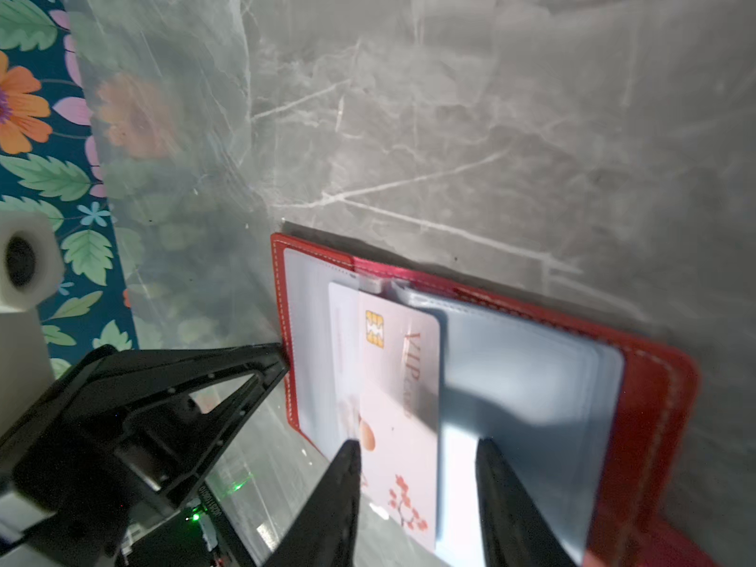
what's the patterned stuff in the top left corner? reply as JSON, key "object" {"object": "floral fabric"}
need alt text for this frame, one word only Cardholder
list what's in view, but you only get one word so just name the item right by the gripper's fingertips Card
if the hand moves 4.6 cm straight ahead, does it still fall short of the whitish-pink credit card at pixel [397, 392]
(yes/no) no
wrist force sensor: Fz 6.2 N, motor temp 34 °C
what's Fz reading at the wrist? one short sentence Fz at the wrist is reading 6.2 N.
